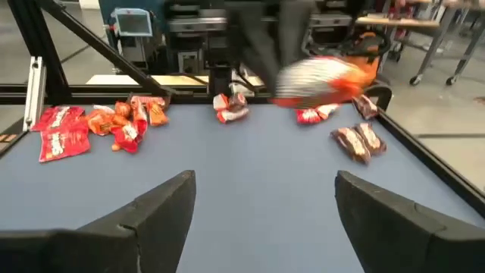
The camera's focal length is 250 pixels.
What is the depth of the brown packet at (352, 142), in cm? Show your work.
Real size ≈ 8.2 cm
Endpoints: (339, 129), (369, 161)
Apparent size = sqrt((369 - 339)^2 + (161 - 129)^2) = 44 px
Depth = focal length * real size / apparent size = 250 * 8.2 / 44 = 46.6 cm
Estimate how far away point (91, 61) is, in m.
3.037
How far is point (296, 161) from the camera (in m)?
0.427
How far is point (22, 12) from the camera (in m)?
0.439
